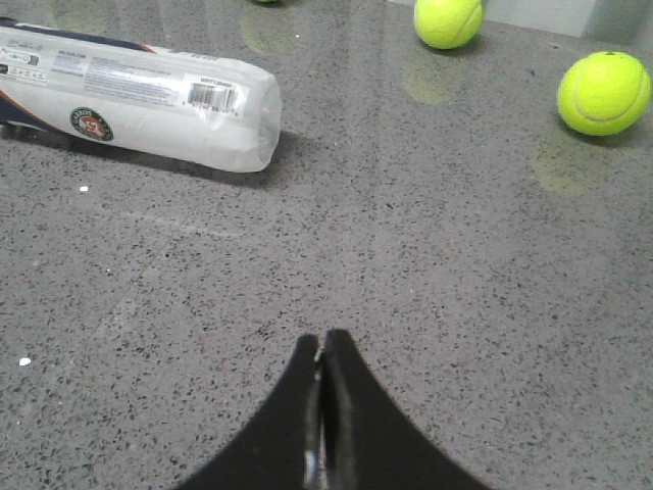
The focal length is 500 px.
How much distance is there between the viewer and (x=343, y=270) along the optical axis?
31.1 centimetres

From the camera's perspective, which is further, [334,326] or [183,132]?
[183,132]

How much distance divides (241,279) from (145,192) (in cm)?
10.5

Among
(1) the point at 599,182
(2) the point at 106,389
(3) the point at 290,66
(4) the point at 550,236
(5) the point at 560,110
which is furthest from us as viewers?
(3) the point at 290,66

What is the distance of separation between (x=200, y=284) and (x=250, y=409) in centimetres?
8.5

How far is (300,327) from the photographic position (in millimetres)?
280

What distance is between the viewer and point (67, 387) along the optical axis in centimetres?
24.9

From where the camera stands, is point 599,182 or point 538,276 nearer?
point 538,276

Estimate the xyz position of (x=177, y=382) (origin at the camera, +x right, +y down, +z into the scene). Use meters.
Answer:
(-0.073, 0.075, 0.253)

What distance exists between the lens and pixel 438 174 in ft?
1.253

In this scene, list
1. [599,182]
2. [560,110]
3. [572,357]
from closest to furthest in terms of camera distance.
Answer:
[572,357] < [599,182] < [560,110]

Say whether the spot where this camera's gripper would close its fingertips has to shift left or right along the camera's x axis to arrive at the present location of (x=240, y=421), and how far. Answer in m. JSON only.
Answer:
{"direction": "left", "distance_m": 0.043}

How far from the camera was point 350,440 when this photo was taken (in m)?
0.072

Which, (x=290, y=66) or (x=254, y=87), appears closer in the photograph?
(x=254, y=87)

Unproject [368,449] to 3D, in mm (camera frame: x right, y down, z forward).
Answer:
(6, 30, 69)

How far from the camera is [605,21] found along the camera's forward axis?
0.566m

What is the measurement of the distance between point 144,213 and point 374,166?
170 mm

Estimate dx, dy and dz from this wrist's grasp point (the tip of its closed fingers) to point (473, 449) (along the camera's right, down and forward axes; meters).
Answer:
(0.068, 0.070, 0.121)

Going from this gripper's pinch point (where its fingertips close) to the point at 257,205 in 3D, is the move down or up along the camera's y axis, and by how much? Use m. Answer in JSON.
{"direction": "up", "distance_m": 0.051}

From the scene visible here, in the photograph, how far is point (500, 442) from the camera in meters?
0.241

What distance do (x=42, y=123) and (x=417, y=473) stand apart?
36.9 centimetres

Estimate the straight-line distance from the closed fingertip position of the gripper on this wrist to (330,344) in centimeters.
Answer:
1.4

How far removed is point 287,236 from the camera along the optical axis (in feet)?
1.077

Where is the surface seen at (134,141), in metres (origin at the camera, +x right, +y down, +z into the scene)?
(-0.129, -0.062, 0.344)

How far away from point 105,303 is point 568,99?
0.374 metres

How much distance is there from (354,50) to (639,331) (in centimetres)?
36.5

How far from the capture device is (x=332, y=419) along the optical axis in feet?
0.303
